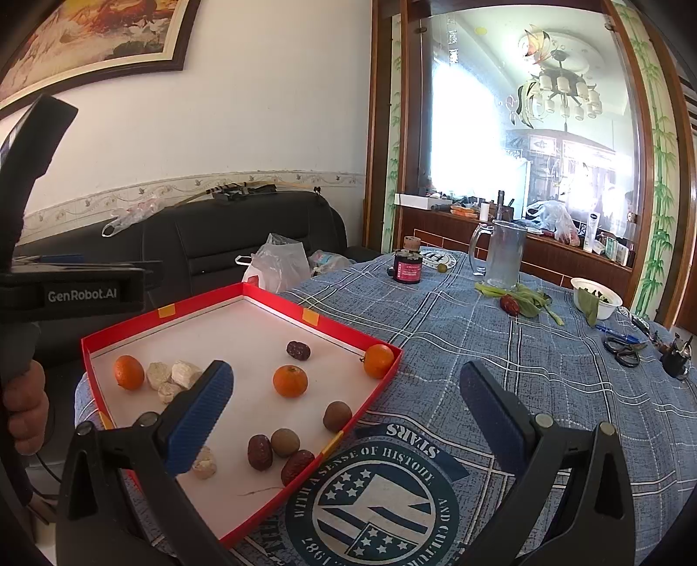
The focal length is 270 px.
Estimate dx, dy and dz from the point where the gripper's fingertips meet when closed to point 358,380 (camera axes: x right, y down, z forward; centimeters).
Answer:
(1.2, 5.6, 12.7)

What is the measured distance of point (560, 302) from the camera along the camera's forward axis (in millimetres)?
465

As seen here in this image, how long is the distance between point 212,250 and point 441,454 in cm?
107.2

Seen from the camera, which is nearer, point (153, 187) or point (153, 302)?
point (153, 302)

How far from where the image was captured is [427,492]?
0.473 feet

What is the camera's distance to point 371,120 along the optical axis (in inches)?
53.27

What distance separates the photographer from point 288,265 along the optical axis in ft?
2.741

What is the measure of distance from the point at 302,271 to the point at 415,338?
61.5 centimetres

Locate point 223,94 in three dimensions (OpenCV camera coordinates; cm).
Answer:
(-61.1, -97.1, 98.2)

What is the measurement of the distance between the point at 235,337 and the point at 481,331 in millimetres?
330

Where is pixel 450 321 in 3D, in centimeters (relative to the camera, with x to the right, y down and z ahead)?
(15.4, 5.1, 37.3)

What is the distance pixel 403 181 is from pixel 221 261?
0.977 m

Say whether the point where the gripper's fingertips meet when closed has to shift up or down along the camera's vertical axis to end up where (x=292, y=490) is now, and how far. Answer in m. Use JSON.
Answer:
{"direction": "down", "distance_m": 0.094}

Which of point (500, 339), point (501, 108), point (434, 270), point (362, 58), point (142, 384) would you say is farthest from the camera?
point (362, 58)

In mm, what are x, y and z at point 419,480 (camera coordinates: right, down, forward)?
(54, 142, 154)

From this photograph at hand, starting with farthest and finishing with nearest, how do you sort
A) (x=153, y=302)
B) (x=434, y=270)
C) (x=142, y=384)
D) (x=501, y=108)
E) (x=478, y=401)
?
(x=501, y=108) → (x=153, y=302) → (x=434, y=270) → (x=142, y=384) → (x=478, y=401)

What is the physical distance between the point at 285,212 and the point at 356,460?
1.207 m

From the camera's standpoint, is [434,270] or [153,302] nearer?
[434,270]

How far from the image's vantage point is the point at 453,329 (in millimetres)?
353

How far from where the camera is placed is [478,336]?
0.339 meters

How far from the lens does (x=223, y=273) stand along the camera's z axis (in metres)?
1.020

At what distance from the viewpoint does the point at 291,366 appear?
228mm

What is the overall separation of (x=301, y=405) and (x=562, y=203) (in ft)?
3.973

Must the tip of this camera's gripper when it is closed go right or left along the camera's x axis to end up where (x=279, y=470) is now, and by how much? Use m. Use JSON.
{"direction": "left", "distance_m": 0.048}

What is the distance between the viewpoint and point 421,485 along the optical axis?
15.0 centimetres

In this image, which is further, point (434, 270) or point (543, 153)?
point (543, 153)

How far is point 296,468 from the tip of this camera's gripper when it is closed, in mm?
93
